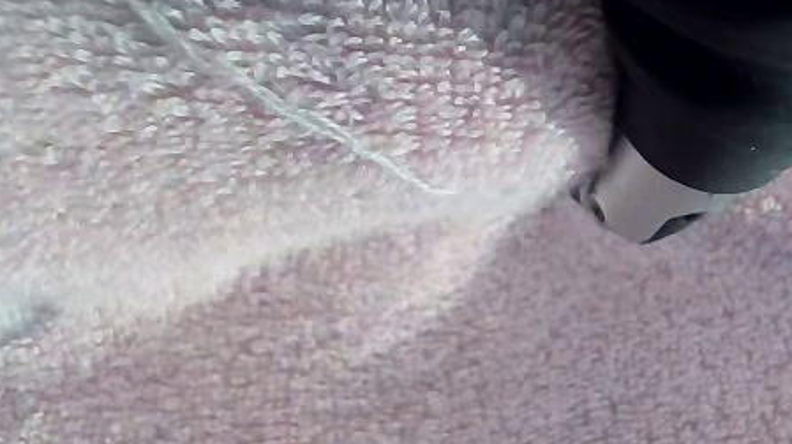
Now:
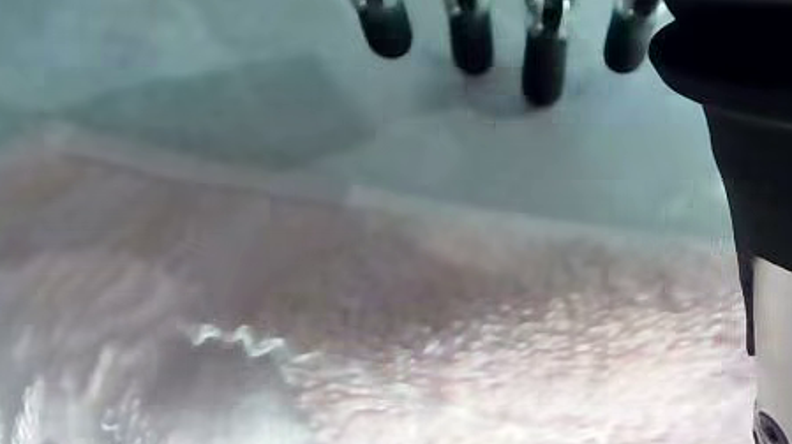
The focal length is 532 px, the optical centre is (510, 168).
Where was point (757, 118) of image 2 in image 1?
on the gripper
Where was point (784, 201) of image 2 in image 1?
on the gripper
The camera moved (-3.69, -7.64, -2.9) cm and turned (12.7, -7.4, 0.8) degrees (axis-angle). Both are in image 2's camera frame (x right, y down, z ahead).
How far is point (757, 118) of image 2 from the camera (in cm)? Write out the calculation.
In image 1: it moves with the camera, so can't triangulate
Depth ≈ 6.2 cm
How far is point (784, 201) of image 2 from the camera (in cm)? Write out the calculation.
In image 1: it moves with the camera, so can't triangulate
Depth ≈ 6.7 cm
